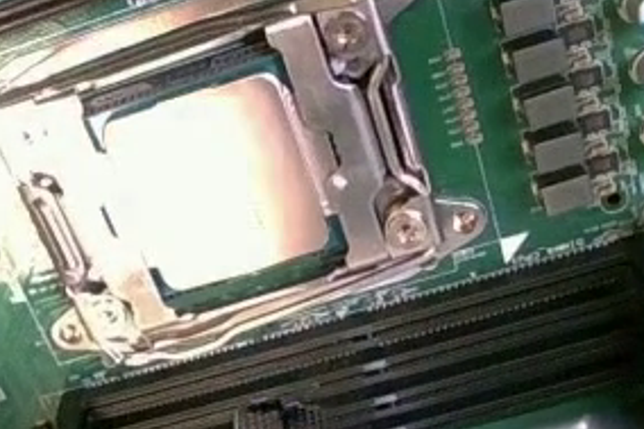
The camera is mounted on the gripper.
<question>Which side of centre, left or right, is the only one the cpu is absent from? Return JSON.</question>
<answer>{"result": "right"}</answer>
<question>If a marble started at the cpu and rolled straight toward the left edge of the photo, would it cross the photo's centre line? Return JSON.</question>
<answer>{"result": "no"}</answer>
